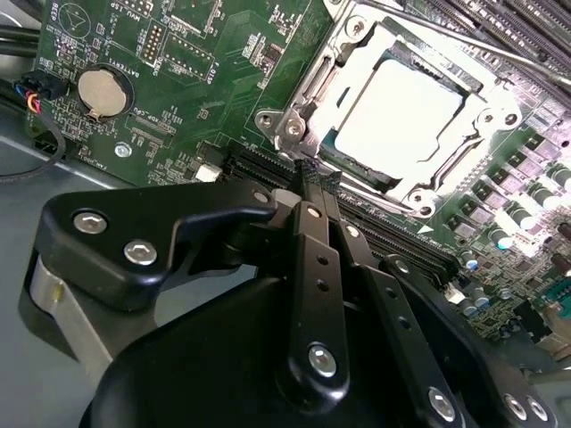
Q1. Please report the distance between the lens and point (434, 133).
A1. 15.3 centimeters

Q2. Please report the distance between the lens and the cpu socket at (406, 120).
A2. 14.9 centimeters

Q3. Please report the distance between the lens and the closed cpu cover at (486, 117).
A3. 15.1 centimeters

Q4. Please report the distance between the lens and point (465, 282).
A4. 18.6 centimeters

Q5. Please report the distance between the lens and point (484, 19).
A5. 13.4 centimeters

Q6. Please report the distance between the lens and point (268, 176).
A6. 17.1 centimeters

